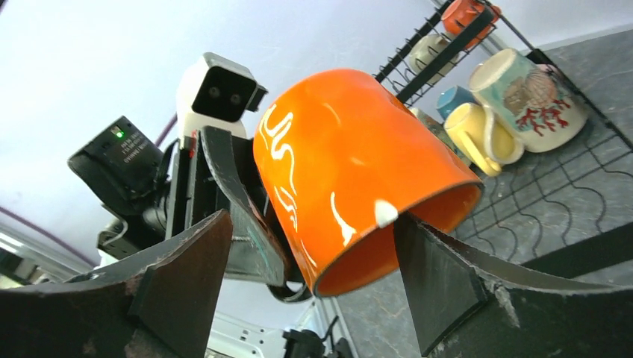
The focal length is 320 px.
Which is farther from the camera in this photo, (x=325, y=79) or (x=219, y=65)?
(x=219, y=65)

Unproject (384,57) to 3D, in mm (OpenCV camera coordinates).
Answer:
(164, -290, 764)

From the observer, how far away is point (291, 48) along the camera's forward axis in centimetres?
72.7

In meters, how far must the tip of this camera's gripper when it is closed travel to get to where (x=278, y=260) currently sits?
0.037

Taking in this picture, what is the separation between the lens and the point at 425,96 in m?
0.782

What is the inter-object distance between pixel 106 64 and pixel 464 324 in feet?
2.669

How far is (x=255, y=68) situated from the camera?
724mm

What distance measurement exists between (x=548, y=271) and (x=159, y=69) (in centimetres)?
76.3

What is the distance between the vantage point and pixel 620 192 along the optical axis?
0.366 metres

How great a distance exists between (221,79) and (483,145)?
0.423 meters

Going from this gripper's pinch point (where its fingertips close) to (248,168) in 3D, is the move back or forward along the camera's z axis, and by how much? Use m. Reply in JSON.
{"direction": "forward", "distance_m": 0.086}

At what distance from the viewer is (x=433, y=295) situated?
97 mm

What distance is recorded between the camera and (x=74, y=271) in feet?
2.400

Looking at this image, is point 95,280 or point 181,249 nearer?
point 95,280

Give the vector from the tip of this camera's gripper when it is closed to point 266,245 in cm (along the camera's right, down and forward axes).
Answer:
(-2.5, 1.9, 2.7)

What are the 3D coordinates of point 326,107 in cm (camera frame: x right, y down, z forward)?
(0.5, -3.0, 13.4)

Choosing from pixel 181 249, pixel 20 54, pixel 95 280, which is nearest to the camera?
pixel 95 280

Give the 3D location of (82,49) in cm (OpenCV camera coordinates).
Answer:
(-48.1, -27.0, 66.2)

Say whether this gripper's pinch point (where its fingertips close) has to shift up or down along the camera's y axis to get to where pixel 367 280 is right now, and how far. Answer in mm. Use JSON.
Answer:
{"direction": "down", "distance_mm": 34}

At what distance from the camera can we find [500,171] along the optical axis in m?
0.519

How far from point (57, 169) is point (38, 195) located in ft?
0.239

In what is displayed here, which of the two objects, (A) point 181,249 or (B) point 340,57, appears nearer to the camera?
(A) point 181,249

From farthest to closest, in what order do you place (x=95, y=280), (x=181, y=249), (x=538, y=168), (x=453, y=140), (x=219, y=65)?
(x=453, y=140)
(x=538, y=168)
(x=219, y=65)
(x=181, y=249)
(x=95, y=280)

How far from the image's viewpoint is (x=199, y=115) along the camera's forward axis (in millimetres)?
246

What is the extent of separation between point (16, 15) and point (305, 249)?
84.6 cm

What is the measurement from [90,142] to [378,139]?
23.1 cm

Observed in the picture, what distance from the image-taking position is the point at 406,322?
542 mm
